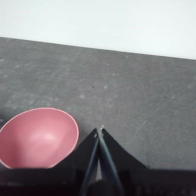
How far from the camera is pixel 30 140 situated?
40.2 centimetres

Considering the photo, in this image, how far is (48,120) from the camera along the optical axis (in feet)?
1.34

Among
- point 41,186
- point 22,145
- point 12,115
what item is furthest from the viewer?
point 12,115

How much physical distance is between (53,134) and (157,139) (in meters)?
0.24

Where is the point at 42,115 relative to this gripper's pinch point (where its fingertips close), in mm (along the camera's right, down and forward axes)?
(-122, 12, 269)

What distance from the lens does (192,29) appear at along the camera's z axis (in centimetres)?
69.8

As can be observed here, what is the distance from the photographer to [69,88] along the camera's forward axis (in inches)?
22.73

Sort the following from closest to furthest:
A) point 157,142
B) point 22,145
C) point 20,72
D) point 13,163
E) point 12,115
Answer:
point 13,163 < point 22,145 < point 157,142 < point 12,115 < point 20,72

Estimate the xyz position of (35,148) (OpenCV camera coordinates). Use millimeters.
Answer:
(-136, 108, 399)

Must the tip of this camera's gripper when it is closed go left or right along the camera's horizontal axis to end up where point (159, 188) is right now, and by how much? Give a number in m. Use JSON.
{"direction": "right", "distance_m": 0.017}

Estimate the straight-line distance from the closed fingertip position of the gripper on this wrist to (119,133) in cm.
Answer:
32.6

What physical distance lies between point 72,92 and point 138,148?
0.26 m

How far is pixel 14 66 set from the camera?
659 mm

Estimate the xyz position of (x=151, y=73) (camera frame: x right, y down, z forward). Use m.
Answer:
(0.193, -0.088, 0.667)

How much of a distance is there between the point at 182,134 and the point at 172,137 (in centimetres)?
3.1

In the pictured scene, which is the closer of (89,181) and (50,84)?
(89,181)

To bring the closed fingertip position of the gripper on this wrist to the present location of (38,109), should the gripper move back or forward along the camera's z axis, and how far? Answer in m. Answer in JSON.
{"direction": "forward", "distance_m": 0.264}

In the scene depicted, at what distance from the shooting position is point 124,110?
51.2 centimetres

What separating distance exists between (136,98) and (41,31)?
0.53m

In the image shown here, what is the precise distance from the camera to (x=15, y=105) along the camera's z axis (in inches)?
19.88

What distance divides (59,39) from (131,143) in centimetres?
58.6

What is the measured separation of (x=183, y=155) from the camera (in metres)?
0.41

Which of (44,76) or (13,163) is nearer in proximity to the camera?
(13,163)

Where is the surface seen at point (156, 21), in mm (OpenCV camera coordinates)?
(222, -292, 702)

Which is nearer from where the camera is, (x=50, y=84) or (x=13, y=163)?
(x=13, y=163)

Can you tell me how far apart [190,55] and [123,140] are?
1.764ft

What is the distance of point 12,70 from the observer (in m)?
0.64
